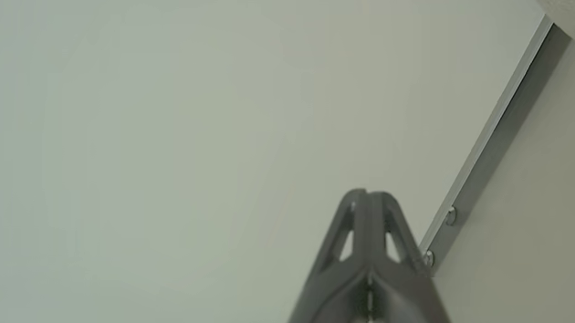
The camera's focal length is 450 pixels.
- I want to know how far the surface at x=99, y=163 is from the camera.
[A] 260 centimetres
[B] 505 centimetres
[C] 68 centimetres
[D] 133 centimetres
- [C] 68 centimetres
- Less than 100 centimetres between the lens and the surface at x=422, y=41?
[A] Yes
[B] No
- [A] Yes
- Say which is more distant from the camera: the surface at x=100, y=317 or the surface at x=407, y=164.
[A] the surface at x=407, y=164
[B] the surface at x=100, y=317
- [B] the surface at x=100, y=317
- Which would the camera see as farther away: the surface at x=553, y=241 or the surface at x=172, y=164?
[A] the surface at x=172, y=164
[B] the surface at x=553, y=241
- [A] the surface at x=172, y=164
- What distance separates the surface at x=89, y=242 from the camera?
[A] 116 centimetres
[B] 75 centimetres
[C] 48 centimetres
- [B] 75 centimetres
